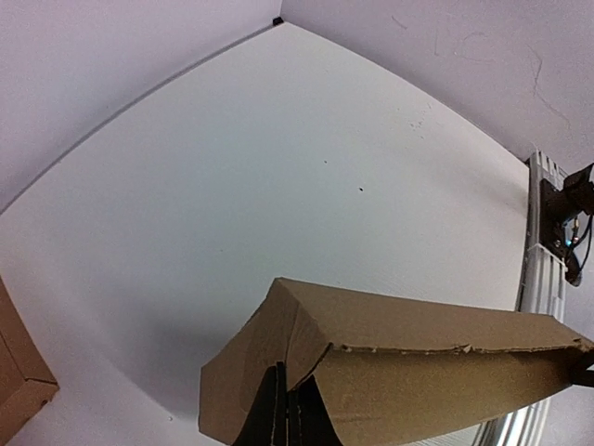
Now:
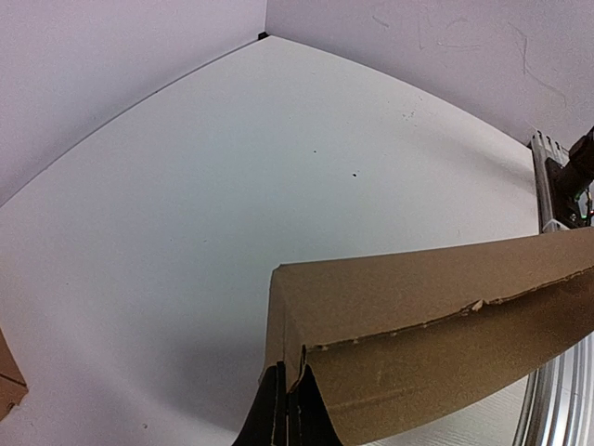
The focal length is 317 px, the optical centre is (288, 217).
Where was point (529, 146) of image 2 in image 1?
[527, 163]
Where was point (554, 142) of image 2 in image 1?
[552, 162]
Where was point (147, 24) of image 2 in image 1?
[162, 13]
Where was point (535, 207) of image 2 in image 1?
[523, 230]
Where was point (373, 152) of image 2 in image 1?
[379, 166]
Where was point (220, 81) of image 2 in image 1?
[233, 74]
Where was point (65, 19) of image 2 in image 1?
[78, 11]
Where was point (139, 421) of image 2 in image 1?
[161, 416]
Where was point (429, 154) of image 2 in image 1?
[431, 170]
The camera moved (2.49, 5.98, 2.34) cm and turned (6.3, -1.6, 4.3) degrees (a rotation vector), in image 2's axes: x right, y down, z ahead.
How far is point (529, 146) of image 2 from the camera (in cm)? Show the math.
Same point in image 1: (527, 163)
Lens distortion: too large to triangulate
Depth by eye ≈ 59.2 cm
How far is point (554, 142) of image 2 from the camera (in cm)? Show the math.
Same point in image 1: (552, 162)
Lens distortion: too large to triangulate
Depth by eye ≈ 55.5 cm
